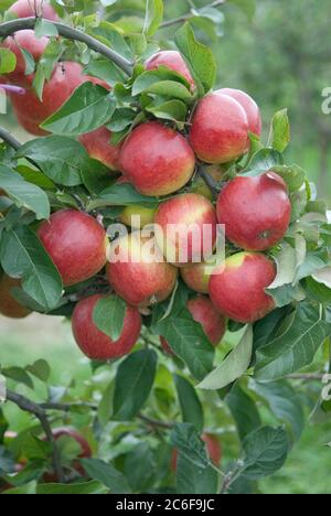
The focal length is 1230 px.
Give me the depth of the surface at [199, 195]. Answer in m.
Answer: Around 1.223 metres
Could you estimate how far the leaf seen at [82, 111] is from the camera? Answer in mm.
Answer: Around 1196 millimetres
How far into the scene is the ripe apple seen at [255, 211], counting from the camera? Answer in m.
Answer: Around 1.177 metres
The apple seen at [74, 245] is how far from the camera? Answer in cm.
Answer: Around 121.8 centimetres
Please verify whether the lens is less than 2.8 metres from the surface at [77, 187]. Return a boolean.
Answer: True
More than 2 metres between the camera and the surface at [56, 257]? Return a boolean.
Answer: False
